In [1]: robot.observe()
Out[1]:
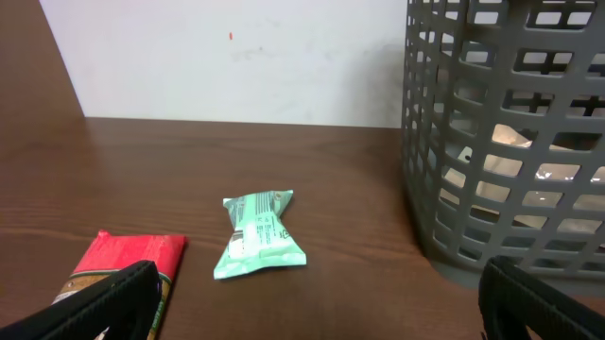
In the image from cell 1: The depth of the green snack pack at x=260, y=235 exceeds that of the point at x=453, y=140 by 7.7 centimeters.
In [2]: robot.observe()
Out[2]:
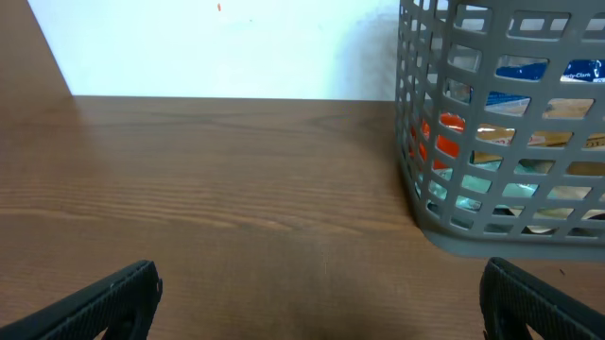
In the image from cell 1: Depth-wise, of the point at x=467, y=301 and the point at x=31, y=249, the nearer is the point at x=467, y=301.
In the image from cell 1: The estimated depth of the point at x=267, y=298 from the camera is 28.7 centimeters.
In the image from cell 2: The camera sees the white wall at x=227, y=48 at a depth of 58.6 centimeters.
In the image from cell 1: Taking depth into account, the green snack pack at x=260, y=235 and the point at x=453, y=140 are 19.2 centimeters apart.
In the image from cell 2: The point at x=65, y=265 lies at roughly 30.0 centimeters from the camera.
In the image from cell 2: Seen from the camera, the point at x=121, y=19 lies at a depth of 57.3 centimeters.
